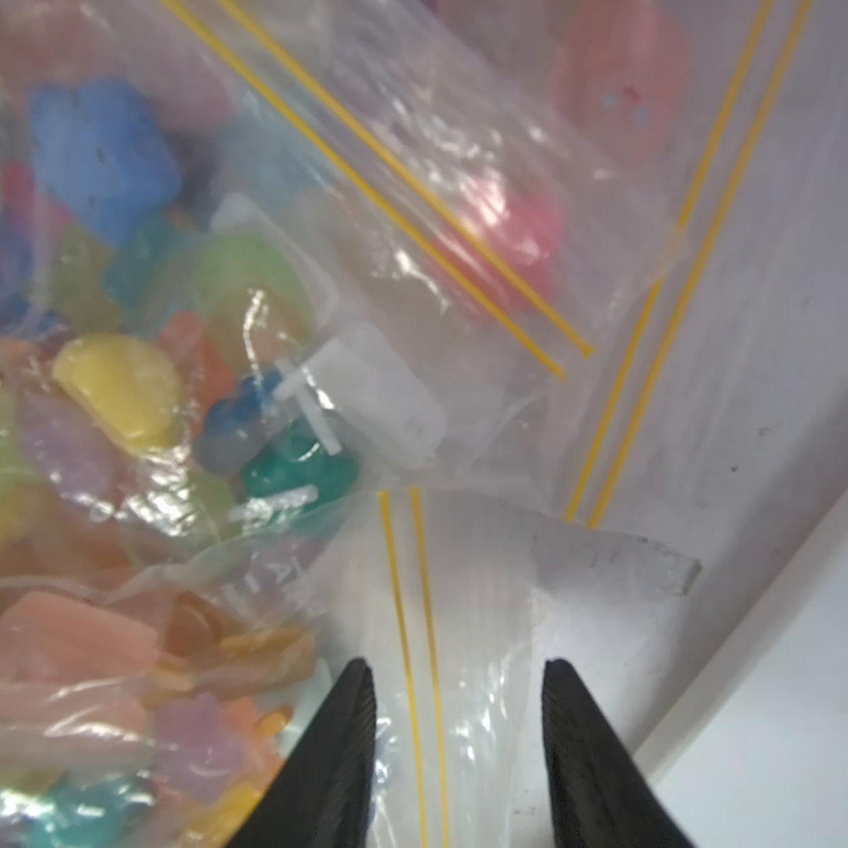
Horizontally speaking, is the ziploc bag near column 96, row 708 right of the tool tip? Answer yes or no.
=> no
